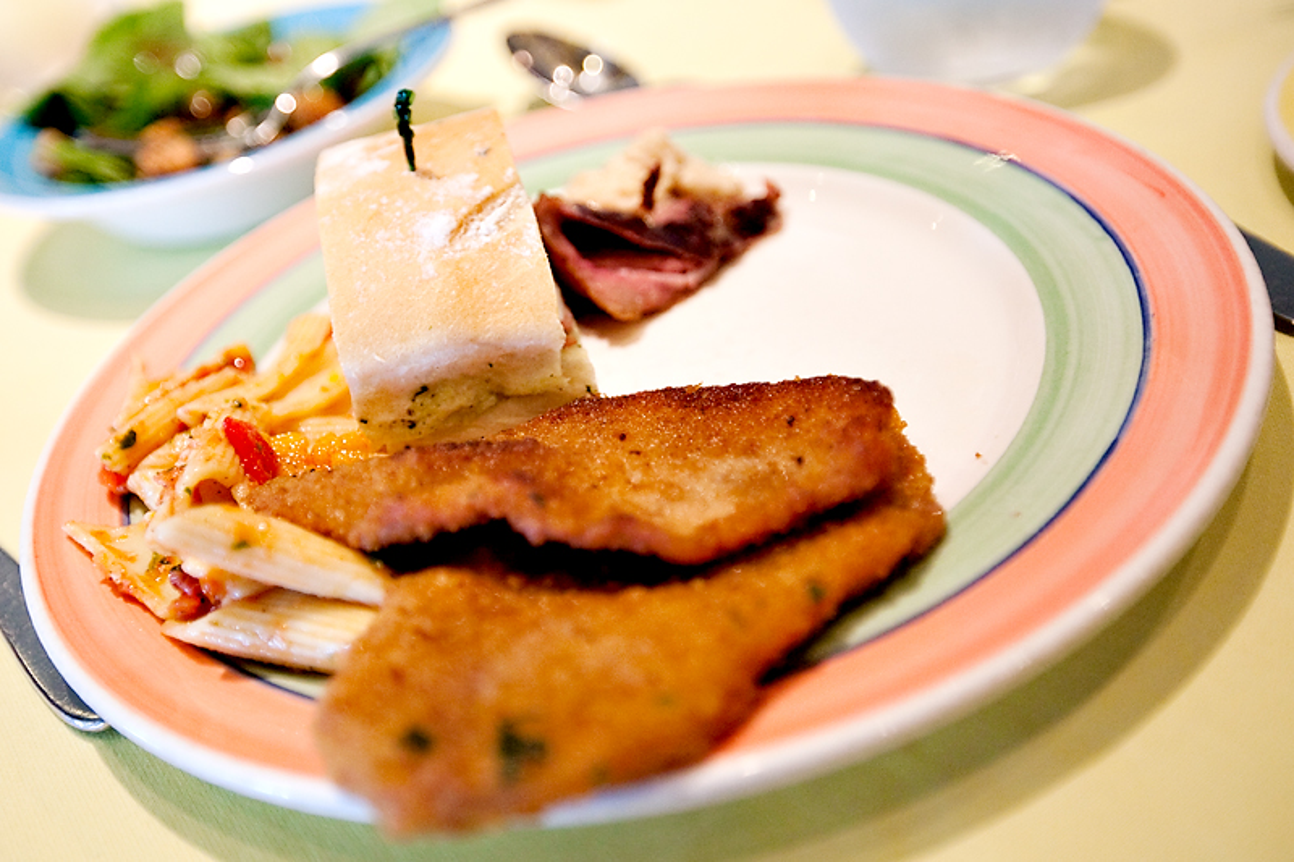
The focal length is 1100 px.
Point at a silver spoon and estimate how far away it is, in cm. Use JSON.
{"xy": [568, 68], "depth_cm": 40.2}
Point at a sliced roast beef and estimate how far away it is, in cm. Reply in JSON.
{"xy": [649, 248], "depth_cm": 29.4}
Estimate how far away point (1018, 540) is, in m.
0.188
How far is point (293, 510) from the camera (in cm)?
21.0
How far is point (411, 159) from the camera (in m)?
0.271
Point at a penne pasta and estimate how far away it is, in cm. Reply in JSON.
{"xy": [270, 552], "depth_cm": 20.1}
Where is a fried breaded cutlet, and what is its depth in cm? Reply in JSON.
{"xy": [623, 474], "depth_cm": 20.3}
